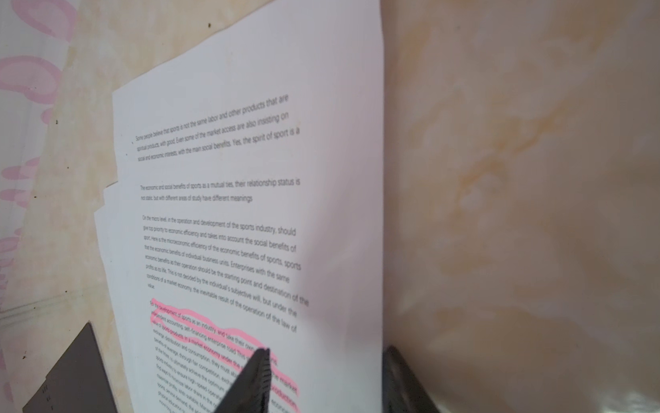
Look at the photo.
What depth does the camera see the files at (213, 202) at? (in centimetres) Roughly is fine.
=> 14 cm
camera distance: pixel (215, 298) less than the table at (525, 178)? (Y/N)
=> N
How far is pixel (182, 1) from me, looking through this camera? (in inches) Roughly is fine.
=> 6 in
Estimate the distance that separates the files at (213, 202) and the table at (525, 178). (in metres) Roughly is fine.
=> 0.13 m
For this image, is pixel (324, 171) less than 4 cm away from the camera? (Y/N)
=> N
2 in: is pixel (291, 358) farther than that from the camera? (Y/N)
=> Y
